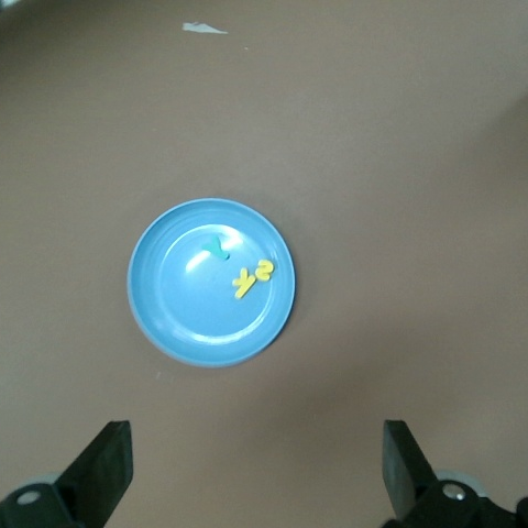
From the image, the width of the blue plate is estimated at 19.8 cm.
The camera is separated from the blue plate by 51.8 cm.
